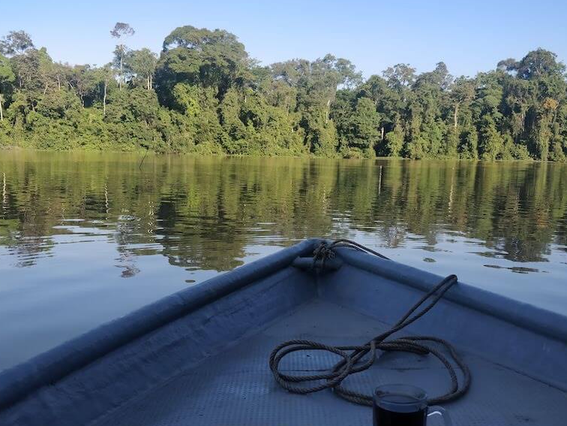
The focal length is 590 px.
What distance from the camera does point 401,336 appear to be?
7.25 ft

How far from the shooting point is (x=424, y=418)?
1128mm

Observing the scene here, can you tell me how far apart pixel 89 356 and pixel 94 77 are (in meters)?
41.0

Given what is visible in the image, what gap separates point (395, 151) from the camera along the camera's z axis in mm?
45737

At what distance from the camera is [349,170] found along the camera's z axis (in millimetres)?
27890

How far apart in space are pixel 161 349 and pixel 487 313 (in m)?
1.16

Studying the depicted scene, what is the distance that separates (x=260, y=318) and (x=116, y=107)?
3798 cm

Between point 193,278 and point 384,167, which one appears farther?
point 384,167

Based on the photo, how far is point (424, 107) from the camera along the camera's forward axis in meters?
47.2

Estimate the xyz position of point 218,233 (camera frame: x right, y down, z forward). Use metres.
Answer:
(-1.01, 0.32, 9.14)

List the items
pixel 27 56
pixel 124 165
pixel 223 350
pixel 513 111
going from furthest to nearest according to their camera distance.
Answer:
pixel 513 111 → pixel 27 56 → pixel 124 165 → pixel 223 350

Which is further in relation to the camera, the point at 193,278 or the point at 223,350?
the point at 193,278

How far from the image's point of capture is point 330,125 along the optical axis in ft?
146

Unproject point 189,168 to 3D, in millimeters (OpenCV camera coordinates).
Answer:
(-4006, -1876, 25078)

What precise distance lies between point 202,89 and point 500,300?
40460 millimetres

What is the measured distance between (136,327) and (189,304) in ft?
1.06

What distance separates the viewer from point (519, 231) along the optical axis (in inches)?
405

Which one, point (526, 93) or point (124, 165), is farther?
point (526, 93)

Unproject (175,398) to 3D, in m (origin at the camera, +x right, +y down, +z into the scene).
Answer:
(-0.30, 0.52, 1.64)

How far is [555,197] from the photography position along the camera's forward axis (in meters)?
17.1

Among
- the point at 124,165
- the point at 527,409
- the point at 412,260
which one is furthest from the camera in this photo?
the point at 124,165

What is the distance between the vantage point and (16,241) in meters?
7.88

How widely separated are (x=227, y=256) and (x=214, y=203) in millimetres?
5439
